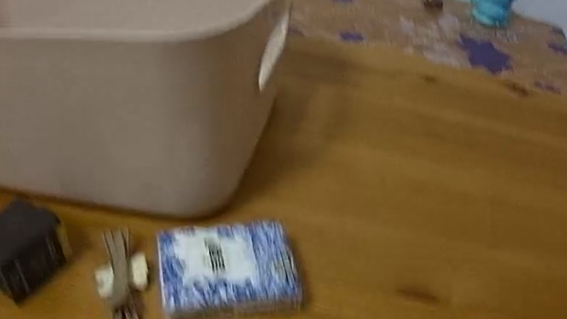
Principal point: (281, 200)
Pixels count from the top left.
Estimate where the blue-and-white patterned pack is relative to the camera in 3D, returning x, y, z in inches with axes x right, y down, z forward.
(-1.1, 1.0, 9.8)
